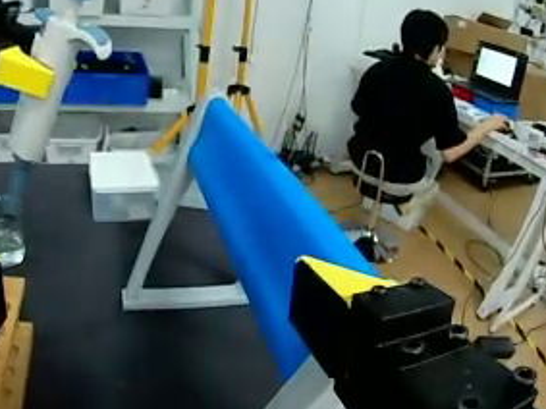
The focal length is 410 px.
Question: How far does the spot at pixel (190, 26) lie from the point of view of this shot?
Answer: About 1.74 m

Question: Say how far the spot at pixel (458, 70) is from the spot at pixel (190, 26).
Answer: About 2.16 m

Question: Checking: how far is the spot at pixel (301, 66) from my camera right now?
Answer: About 2.63 m

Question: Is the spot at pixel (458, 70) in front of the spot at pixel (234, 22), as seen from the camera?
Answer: No

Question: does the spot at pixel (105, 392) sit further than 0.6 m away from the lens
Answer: No

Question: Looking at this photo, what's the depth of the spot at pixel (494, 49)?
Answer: About 1.82 m

